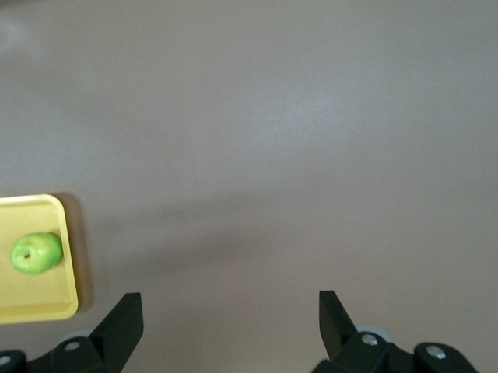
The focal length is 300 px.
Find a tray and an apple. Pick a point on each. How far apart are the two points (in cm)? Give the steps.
Tray: pixel (31, 299), depth ≈ 64.5 cm
Apple: pixel (36, 252), depth ≈ 56.6 cm
Difference in the image plane ≈ 13.7 cm
Depth difference = 64.5 - 56.6 = 7.9 cm
Total distance = √(difference in the image plane² + depth difference²) = √(13.7² + 7.9²) = 15.8 cm
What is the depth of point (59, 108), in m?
0.599
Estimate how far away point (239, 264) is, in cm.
63.3
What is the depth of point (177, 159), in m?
0.608
